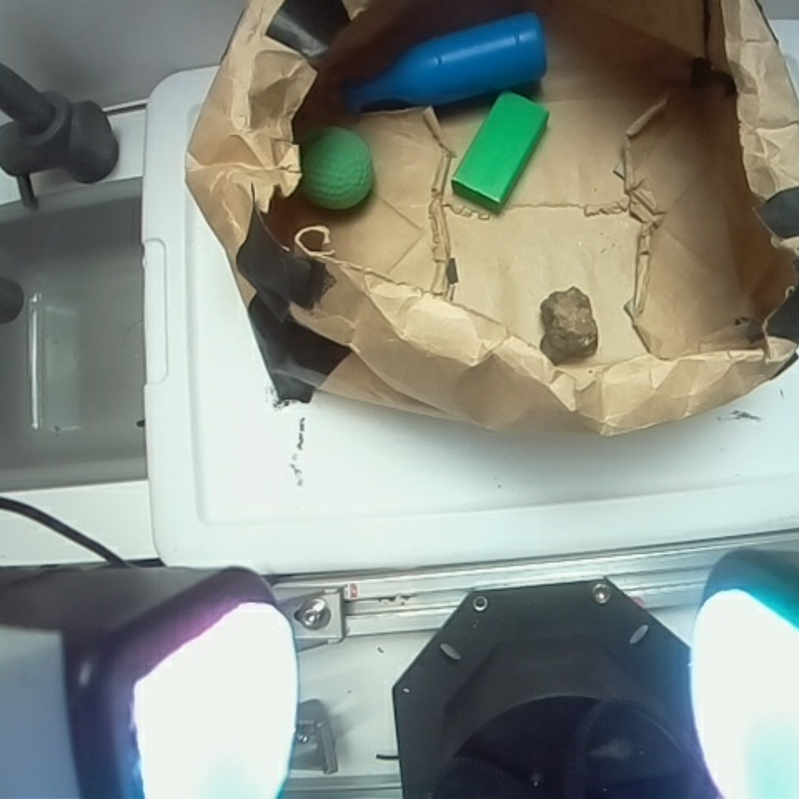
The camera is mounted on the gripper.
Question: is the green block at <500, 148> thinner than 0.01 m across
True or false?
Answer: false

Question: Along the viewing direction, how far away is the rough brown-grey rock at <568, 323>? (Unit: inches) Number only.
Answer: 10.7

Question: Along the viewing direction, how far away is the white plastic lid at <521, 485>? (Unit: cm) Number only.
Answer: 28.9

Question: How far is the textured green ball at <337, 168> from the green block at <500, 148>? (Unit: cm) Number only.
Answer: 8.8

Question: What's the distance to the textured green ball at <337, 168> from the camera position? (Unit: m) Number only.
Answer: 0.276

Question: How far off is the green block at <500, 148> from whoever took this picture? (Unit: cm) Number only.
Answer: 29.5

